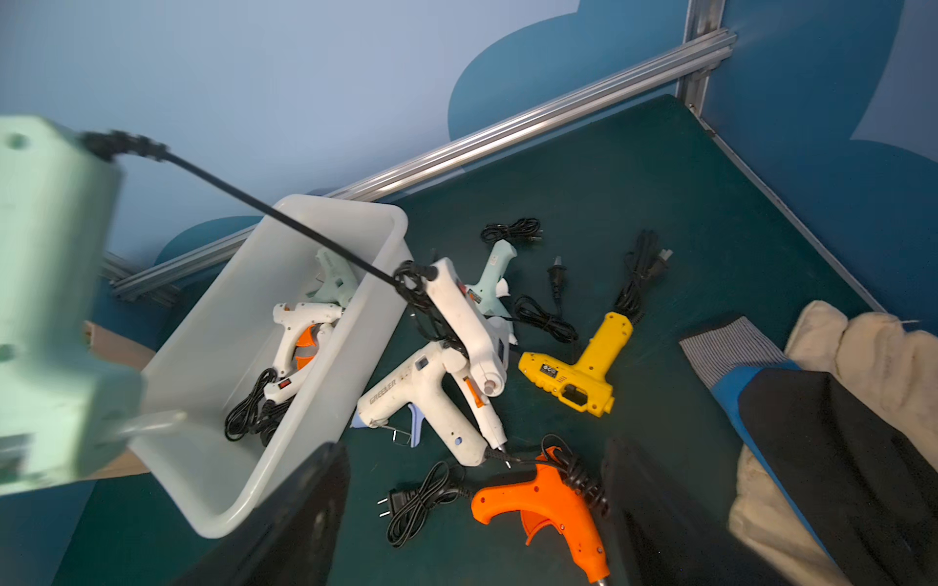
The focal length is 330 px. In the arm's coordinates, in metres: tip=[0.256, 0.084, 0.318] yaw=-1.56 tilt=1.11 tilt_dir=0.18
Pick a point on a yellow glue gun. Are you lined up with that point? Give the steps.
Yellow glue gun: at (578, 385)
Where the gripper would land if lowered vertically: (570, 511)
Offset right in the picture: about 0.027 m
Offset up in the picture: about 0.108 m
Picture right, in the arm's axes = (cos(yaw), sin(yaw)) = (cos(-1.56), sin(-1.56)) = (0.011, -1.000)
Picture up, in the arm's axes = (-sin(yaw), cos(yaw)) = (1.000, 0.011)
Move = offset right * picture right + offset up * picture up = 0.027 * (0.011, -1.000) + 0.108 * (1.000, 0.011) = (0.108, -0.026) m
New position = tip + move = (0.256, 0.084) + (0.108, -0.026) = (0.364, 0.058) m
Distance to move = sqrt(0.108^2 + (-0.026)^2) = 0.111 m
Lined up (within 0.02 m)? 0.111 >= 0.02, so no
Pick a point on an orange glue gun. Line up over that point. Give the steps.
Orange glue gun: at (548, 503)
Where the gripper would land if lowered vertically: (570, 511)
Offset right in the picture: about -0.020 m
Offset up in the picture: about 0.005 m
Picture right, in the arm's axes = (cos(yaw), sin(yaw)) = (cos(-1.56), sin(-1.56)) = (0.011, -1.000)
Picture up, in the arm's axes = (-sin(yaw), cos(yaw)) = (1.000, 0.011)
Move = offset right * picture right + offset up * picture up = -0.020 * (0.011, -1.000) + 0.005 * (1.000, 0.011) = (0.005, 0.020) m
New position = tip + move = (0.256, 0.084) + (0.005, 0.020) = (0.261, 0.104) m
Distance to move = sqrt(0.005^2 + 0.020^2) = 0.021 m
Lined up already (within 0.02 m)? 0.021 >= 0.02, so no
